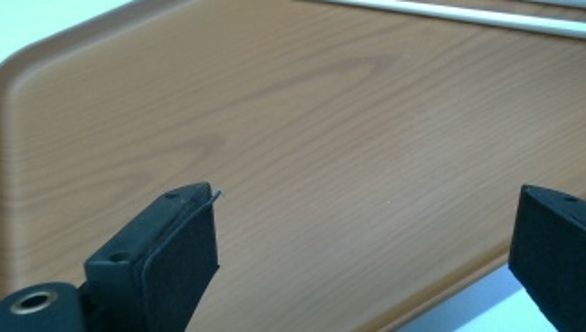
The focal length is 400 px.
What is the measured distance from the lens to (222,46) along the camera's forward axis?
25.1cm

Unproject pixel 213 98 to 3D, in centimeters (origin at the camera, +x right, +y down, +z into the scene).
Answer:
(-4.4, -3.7, 22.5)

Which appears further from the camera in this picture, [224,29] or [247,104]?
[224,29]

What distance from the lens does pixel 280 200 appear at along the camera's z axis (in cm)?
17.7

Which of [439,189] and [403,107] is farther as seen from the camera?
[403,107]

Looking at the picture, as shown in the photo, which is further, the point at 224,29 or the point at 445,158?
the point at 224,29

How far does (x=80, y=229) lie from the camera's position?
191 mm

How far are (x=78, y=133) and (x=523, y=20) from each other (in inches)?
9.94

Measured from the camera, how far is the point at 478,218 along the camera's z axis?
5.99 inches

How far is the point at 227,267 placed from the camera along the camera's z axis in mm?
163

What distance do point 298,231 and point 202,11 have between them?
0.183 m

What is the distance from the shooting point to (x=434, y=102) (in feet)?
0.625

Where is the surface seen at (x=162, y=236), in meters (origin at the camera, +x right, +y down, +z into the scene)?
(-0.024, 0.013, 0.075)

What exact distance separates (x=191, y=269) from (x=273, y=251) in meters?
0.080

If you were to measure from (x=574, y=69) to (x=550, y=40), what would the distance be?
0.076ft

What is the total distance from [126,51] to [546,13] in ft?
0.833

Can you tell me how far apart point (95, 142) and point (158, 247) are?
174 millimetres

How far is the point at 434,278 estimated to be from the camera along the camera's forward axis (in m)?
0.142

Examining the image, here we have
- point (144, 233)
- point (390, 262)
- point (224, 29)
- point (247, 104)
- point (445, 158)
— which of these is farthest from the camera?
point (224, 29)

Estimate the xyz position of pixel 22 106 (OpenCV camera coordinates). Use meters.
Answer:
(-0.165, -0.036, 0.256)

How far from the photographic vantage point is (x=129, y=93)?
0.796 ft

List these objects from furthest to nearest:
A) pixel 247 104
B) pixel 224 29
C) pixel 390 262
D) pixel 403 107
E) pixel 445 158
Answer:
1. pixel 224 29
2. pixel 247 104
3. pixel 403 107
4. pixel 445 158
5. pixel 390 262

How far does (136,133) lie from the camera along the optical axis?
0.221m
